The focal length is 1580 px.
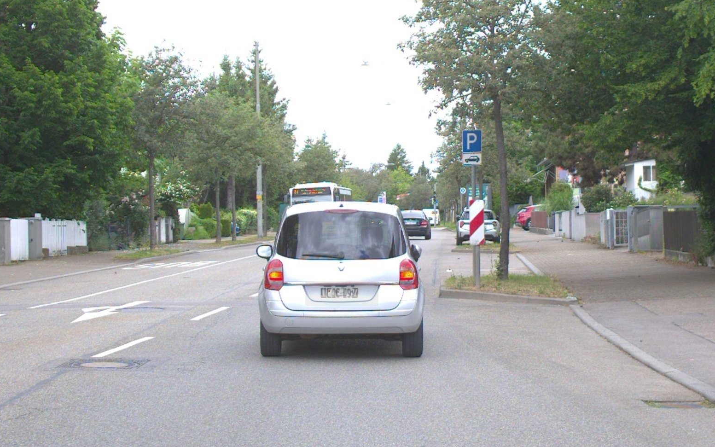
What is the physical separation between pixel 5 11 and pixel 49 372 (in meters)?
36.0

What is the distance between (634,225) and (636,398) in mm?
37014

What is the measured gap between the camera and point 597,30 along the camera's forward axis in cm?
2628

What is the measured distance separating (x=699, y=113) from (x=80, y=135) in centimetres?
2511

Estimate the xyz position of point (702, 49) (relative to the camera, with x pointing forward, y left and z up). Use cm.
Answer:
(2620, -573, 287)

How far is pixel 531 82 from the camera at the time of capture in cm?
2675

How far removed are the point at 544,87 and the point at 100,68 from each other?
24.5 m

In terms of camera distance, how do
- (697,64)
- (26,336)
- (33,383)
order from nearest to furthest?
(33,383) < (26,336) < (697,64)

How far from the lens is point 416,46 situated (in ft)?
89.9

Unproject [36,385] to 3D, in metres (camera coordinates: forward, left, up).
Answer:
(13.72, 2.79, -1.40)

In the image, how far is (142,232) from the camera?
64.4 meters

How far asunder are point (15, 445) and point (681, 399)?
5.45 metres

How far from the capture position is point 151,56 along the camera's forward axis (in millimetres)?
64420

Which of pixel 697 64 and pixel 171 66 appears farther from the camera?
pixel 171 66

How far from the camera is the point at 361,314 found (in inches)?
588

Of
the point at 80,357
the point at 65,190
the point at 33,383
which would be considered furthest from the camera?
the point at 65,190

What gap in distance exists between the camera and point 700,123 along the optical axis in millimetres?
27710

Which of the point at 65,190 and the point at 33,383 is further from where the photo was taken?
the point at 65,190

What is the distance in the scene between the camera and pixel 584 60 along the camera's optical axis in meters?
27.2

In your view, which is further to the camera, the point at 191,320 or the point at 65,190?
the point at 65,190

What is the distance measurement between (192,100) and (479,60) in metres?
27.9

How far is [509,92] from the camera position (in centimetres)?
2664

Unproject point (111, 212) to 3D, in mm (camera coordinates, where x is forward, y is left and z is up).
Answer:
(61949, 9666, 440)
